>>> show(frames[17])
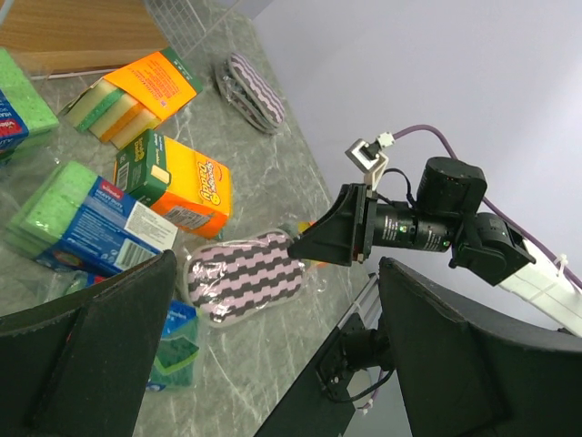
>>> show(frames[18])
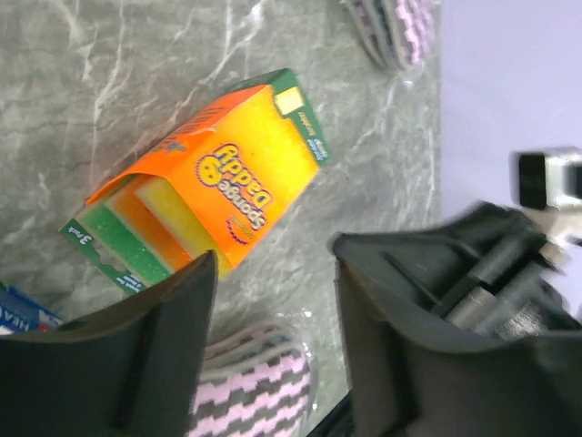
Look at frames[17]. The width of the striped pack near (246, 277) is 90 mm.
